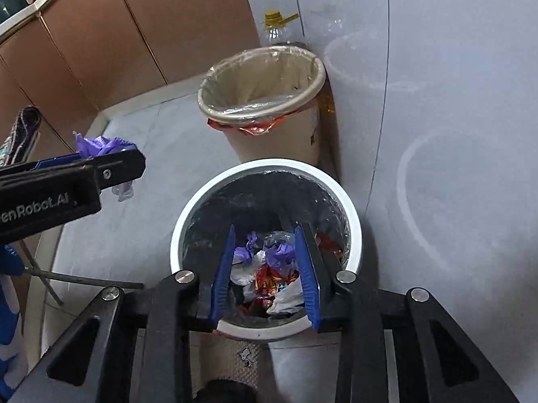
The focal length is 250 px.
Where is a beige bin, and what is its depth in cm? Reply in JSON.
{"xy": [257, 78], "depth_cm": 61.9}
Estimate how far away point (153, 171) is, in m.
0.808
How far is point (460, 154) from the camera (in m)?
0.097
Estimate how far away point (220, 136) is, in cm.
83.4
